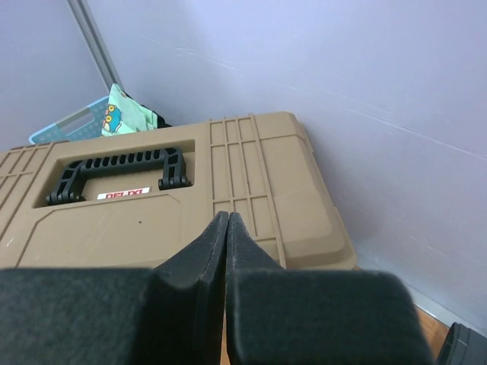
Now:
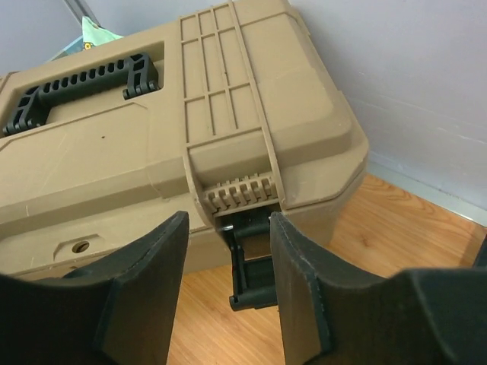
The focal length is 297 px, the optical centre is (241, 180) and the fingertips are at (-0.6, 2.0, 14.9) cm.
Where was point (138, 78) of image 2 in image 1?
[172, 172]
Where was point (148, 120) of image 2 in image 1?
[181, 213]
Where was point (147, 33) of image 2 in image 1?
[180, 129]
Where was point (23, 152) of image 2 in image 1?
[66, 223]
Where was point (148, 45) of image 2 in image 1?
[180, 140]
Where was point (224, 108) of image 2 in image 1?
[246, 214]
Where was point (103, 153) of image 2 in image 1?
[140, 238]
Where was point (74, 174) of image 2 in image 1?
[112, 253]
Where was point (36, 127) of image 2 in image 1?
[78, 201]
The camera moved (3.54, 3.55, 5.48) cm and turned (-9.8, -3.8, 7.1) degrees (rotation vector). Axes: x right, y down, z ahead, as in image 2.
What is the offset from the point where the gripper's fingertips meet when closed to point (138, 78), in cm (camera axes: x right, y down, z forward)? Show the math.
Same point in image 1: (172, 172)
Lens distortion: small
Corrected for the turn = (172, 172) rotated by (9.8, 3.8, -7.1) degrees = (188, 128)
Parallax in x = 188 - 138 = 50 px
Pixels from centre = 188 - 241 = -53 px
Depth = (focal length × move right - pixels from centre × move ahead) / parallax = (297 × 3.54 - (-53) × 5.48) / 50 = (1051.38 - (-290.44)) / 50 = 1341.82 / 50 = 26.8 cm
Right of the camera = (x - centre x) × depth / focal length = (138 - 241) × 26.8 / 297 = -9.3 cm
Down from the camera = (y - centre y) × depth / focal length = (78 - 180) × 26.8 / 297 = -9.2 cm
From the fingertips = (right, down, depth) - fingertips = (-9.3, -9.2, 26.8) - (-0.6, 2.0, 14.9) = (-8.7, -11.2, 11.9) cm
Between the fingers? no
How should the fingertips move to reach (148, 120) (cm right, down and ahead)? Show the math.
Same point in image 1: (181, 213)
Lens distortion: small
Corrected for the turn = (181, 213) rotated by (9.8, 3.8, -7.1) degrees = (203, 168)
Parallax in x = 203 - 148 = 55 px
Pixels from centre = 203 - 241 = -38 px
Depth = (focal length × move right - pixels from centre × move ahead) / parallax = (297 × 3.54 - (-38) × 5.48) / 55 = (1051.38 - (-208.24)) / 55 = 1259.62 / 55 = 22.9 cm
Right of the camera = (x - centre x) × depth / focal length = (148 - 241) × 22.9 / 297 = -7.2 cm
Down from the camera = (y - centre y) × depth / focal length = (120 - 180) × 22.9 / 297 = -4.6 cm
From the fingertips = (right, down, depth) - fingertips = (-7.2, -4.6, 22.9) - (-0.6, 2.0, 14.9) = (-6.6, -6.6, 8.0) cm
Between the fingers? no
